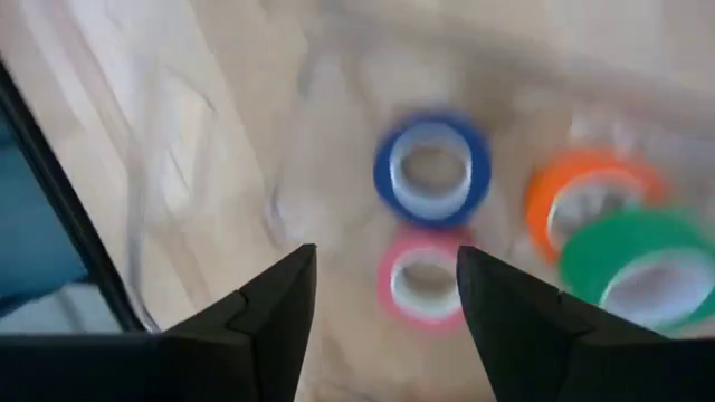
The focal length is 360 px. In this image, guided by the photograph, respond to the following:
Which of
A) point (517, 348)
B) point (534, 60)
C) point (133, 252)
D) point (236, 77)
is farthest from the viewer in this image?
point (133, 252)

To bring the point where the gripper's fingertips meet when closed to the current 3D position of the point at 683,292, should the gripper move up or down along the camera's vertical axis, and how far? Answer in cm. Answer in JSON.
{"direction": "down", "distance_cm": 2.0}

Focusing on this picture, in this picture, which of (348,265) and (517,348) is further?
(348,265)

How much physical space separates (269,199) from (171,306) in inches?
5.93

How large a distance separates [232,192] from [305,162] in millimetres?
63

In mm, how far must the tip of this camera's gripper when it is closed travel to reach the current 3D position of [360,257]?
138

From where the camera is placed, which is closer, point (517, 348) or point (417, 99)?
point (517, 348)

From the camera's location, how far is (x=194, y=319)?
0.205 feet

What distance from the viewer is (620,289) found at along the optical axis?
15.5cm

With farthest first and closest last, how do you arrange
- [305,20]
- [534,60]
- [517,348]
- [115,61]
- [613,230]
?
[115,61]
[305,20]
[534,60]
[613,230]
[517,348]

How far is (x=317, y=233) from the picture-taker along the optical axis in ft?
0.819

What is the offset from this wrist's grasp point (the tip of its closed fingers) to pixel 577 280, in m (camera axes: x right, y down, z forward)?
(0.092, 0.019, 0.057)

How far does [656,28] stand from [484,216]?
119 mm

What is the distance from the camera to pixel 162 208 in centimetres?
28.4

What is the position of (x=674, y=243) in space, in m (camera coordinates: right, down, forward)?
(0.128, 0.018, 0.144)

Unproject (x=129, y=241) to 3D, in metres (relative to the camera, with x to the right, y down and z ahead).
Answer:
(-0.193, 0.036, 0.307)

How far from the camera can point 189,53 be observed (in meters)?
0.238

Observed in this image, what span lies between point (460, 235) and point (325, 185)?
0.090 m

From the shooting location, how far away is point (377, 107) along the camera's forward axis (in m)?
0.213

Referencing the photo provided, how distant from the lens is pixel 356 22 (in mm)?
202

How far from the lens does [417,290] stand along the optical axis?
0.241m

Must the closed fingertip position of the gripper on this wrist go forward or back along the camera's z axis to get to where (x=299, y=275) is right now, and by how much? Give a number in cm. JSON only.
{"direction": "back", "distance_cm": 2.7}

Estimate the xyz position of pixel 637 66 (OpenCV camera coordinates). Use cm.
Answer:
(13.5, -6.4, 17.2)

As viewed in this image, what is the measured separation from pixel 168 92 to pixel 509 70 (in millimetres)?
221

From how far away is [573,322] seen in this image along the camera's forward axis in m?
0.062

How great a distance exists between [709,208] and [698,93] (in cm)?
5.8

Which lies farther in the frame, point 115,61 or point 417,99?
point 115,61
